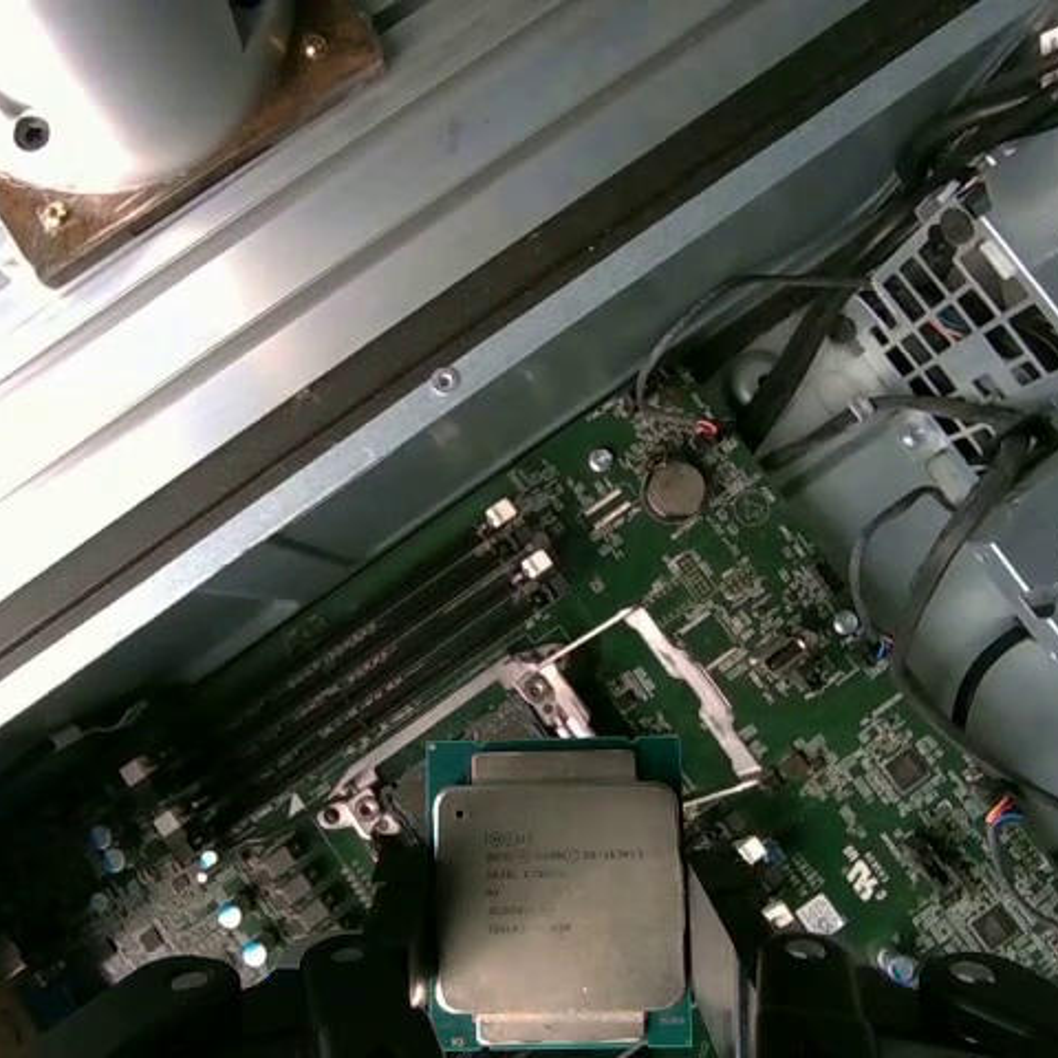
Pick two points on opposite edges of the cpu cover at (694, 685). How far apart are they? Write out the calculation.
Actual size ~ 6.9 cm
Edges: (637, 608), (760, 775)
Apparent size = sqrt((760 - 637)**2 + (775 - 608)**2) = 207 px
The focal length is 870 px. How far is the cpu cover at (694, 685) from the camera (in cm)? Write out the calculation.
Distance = focal length * actual size / apparent size = 870 * 6.9 / 207 = 29.0 cm
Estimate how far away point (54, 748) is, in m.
0.256
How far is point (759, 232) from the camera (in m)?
0.244
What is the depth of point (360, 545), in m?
0.276
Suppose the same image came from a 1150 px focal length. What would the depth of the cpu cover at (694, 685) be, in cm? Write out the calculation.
Distance = focal length * actual size / apparent size = 1150 * 6.9 / 207 = 38.3 cm
